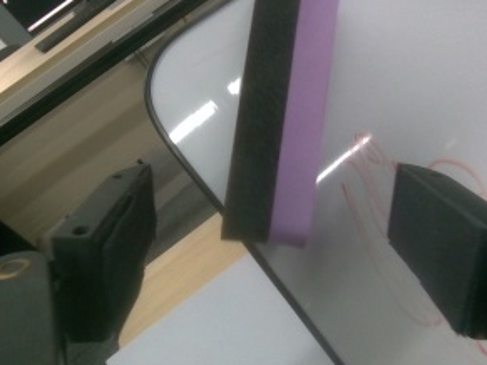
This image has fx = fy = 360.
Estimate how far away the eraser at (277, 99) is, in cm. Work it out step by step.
Physical size ≈ 2.6 cm
Endpoints: (240, 95), (323, 106)
Apparent size = √((323 − 240)² + (106 − 95)²) = 84 px
Distance from the camera = focal length × physical size / apparent size = 360 × 2.6 / 84 = 11.1 cm
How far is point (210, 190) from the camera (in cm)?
16.5
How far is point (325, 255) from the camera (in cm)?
16.5
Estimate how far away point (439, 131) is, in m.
0.171
